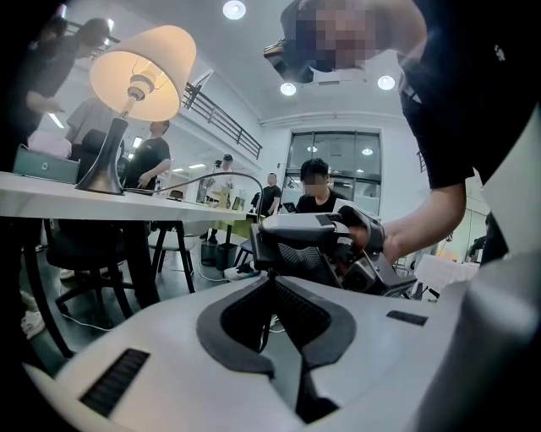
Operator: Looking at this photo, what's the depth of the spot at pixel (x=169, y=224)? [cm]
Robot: Looks like 65.9 cm.
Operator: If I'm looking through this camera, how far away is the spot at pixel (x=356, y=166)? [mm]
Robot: 3803 mm from the camera.
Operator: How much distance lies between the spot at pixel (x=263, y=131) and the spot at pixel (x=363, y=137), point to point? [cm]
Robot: Estimated: 413.1 cm.
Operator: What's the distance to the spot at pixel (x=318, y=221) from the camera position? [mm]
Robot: Roughly 131 mm from the viewpoint.
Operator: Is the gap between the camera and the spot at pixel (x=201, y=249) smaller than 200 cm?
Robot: Yep.
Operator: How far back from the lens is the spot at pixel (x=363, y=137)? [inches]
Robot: It's about 144.9 in away.
